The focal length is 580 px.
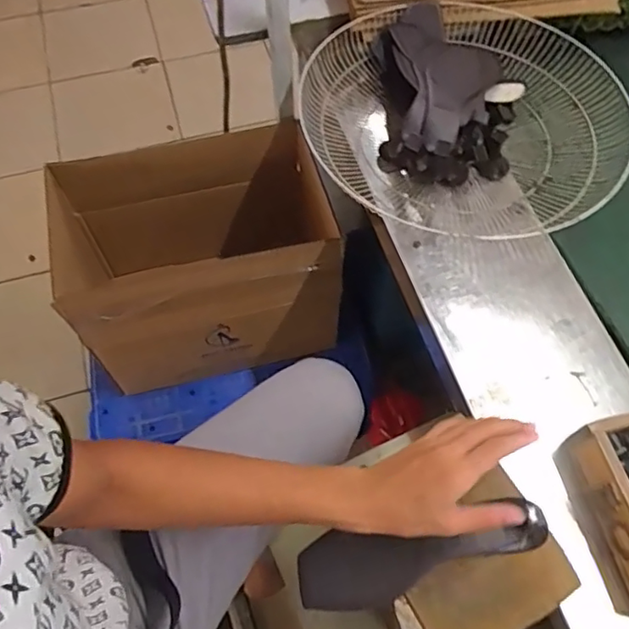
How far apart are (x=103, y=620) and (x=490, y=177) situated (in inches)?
26.52

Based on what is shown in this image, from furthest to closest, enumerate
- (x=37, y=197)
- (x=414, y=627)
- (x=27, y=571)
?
(x=37, y=197)
(x=414, y=627)
(x=27, y=571)

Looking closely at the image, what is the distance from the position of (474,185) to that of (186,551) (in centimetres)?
57.1

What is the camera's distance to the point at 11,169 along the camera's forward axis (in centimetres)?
185.2

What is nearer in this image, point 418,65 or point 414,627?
point 414,627

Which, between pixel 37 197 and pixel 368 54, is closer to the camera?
pixel 368 54

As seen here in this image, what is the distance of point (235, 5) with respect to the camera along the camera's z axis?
3.140ft

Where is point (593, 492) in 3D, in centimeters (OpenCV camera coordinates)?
(27.7, 17.7, 57.3)

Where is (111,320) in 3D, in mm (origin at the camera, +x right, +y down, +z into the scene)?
(-329, 10, 934)

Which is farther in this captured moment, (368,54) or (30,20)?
(30,20)

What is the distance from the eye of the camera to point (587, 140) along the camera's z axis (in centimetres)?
77.6

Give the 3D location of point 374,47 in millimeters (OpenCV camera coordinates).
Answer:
(87, -390, 844)

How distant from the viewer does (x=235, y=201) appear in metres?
1.165

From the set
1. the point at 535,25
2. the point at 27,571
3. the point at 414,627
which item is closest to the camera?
the point at 27,571

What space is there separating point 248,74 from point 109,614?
2.747ft

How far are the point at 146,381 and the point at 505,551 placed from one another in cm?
79.9

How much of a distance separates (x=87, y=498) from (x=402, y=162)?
0.551 m

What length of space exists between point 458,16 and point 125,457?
0.785 meters

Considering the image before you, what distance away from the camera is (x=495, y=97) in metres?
0.795

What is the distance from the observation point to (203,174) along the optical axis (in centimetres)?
108.6

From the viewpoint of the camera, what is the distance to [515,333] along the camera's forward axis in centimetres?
68.3

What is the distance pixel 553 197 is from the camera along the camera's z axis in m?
0.751

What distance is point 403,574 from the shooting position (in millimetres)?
533
